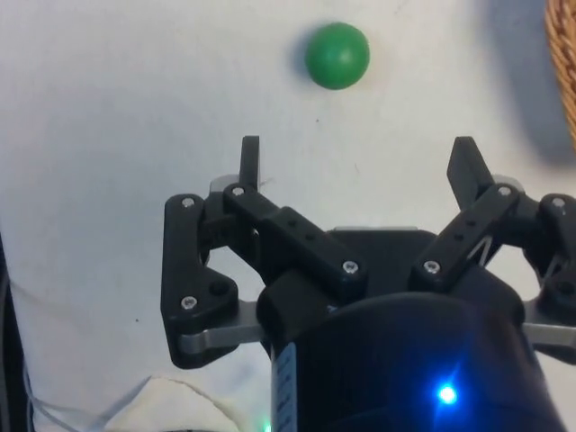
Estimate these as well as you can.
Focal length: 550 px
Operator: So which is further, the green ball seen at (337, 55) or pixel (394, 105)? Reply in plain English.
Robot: Probably pixel (394, 105).
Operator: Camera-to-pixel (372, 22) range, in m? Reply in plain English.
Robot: Depth: 0.387 metres.
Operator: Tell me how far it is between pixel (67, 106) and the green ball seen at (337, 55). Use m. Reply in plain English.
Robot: About 0.213 metres, straight-line.
